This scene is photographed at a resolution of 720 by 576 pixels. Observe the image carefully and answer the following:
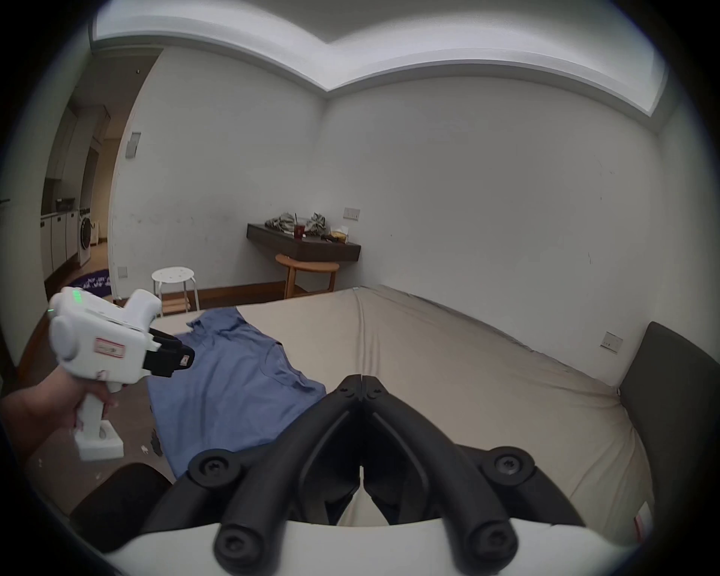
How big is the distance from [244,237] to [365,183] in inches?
49.08

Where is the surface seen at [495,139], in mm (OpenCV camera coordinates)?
(898, -983, 992)

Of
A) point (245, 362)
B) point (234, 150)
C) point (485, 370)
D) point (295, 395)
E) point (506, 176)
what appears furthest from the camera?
point (234, 150)

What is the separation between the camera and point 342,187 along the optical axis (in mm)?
1826

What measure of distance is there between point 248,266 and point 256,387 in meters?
1.84

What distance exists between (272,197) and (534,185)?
220.4 cm

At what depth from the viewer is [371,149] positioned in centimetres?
158.6

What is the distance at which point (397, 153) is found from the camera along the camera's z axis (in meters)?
1.45

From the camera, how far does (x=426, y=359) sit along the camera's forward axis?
75.7cm

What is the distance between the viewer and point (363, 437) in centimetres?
8.5

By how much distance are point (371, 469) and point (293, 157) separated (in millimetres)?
2426

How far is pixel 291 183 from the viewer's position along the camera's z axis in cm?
199.7

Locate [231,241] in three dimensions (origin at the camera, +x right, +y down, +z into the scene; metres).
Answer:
(-1.222, -0.447, 1.767)

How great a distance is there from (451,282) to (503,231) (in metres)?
0.48

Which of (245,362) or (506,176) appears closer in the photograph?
(245,362)

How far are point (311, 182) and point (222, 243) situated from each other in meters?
1.11

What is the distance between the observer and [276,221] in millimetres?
1677

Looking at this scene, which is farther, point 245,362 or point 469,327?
point 469,327

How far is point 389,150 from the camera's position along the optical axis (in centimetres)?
149.1

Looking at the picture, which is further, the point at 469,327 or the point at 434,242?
the point at 434,242

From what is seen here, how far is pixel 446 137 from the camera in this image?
119.5cm

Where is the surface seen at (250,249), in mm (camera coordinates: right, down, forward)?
(-1099, -397, 1945)

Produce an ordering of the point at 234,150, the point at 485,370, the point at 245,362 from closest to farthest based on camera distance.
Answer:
the point at 245,362, the point at 485,370, the point at 234,150
